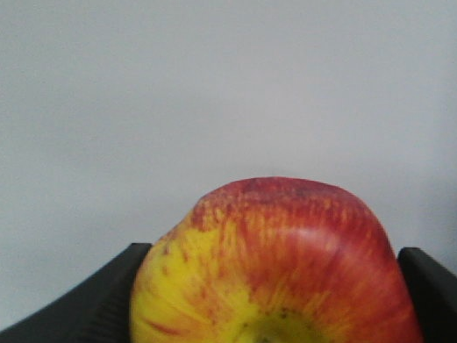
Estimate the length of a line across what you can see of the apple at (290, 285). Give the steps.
Actual size ≈ 5.7 cm
Edge pixels: (134, 285), (404, 285)
Apparent size = 404 - 134 = 270 px
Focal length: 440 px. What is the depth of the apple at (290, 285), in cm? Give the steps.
Distance from the camera = focal length × actual size / apparent size = 440 × 5.7 / 270 = 9.3 cm
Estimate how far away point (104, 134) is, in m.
0.171
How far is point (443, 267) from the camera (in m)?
0.105
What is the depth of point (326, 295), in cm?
9.0
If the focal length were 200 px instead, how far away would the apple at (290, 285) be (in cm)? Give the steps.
Distance from the camera = focal length × actual size / apparent size = 200 × 5.7 / 270 = 4.2 cm
